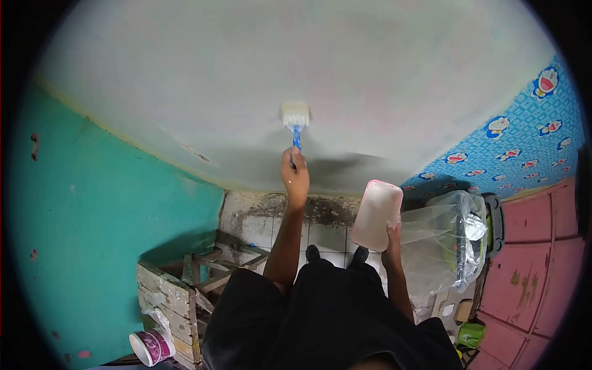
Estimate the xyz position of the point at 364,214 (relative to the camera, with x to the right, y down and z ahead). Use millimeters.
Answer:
(181, 65, 515)

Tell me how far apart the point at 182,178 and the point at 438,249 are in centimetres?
149.2

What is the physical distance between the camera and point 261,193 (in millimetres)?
1631

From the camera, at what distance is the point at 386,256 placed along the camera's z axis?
1.489 feet

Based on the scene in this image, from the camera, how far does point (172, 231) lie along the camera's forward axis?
3.457 feet

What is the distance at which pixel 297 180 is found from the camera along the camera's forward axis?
17.24 inches

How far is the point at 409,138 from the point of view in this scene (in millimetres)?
497

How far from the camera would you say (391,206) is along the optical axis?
53.7 cm

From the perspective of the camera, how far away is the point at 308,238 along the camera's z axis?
1509mm

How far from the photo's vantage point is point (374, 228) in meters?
0.510

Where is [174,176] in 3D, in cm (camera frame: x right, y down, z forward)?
(-80.1, -9.9, 101.1)

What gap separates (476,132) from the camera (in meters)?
0.350

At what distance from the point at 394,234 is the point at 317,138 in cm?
36.7

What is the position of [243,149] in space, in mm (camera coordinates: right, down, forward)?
(-225, -167, 715)
